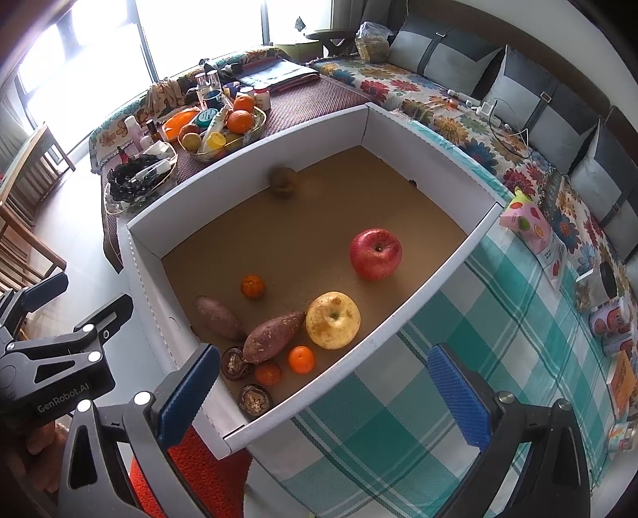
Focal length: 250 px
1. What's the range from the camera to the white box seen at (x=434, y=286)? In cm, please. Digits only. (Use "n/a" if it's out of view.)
23.5
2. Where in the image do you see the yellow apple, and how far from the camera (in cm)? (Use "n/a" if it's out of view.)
(x=332, y=324), 26.3 cm
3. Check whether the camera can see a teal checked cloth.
Yes.
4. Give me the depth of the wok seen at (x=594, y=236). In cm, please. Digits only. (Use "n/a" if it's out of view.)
n/a
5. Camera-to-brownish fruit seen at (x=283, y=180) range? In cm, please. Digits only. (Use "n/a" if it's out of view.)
37.0
